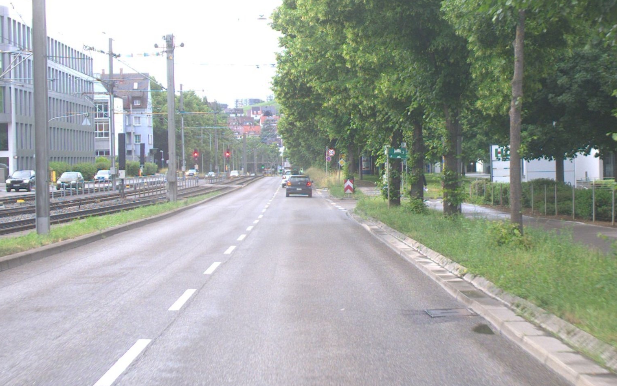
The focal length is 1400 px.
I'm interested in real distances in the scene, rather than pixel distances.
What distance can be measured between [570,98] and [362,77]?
6259 millimetres

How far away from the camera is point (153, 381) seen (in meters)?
10.3

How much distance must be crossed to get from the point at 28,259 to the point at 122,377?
45.1 feet

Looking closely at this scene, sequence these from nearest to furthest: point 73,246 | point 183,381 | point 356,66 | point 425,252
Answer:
point 183,381, point 425,252, point 73,246, point 356,66

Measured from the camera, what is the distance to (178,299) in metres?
17.3

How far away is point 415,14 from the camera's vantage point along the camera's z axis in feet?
107

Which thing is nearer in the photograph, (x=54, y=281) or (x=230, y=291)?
(x=230, y=291)

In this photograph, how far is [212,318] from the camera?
15.1m

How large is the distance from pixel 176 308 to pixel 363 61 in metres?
25.2

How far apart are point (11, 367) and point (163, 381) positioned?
1491 millimetres

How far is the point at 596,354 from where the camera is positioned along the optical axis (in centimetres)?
1080

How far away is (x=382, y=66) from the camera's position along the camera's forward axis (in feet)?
134

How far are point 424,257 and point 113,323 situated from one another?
10.6 meters

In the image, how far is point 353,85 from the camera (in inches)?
1661

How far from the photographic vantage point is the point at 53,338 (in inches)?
516

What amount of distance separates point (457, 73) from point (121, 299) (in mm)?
16853

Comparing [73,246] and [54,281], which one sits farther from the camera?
[73,246]

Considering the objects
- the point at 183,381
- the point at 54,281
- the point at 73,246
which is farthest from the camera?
the point at 73,246

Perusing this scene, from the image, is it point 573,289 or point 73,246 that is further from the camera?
point 73,246

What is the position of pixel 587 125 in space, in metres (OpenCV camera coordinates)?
(8.54, -2.06, 42.73)

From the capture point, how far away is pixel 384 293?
59.8ft

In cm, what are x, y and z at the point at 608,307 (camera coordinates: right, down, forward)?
(278, 106, 1291)

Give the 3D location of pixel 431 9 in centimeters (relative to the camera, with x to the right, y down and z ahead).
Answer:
(273, -404, 3095)
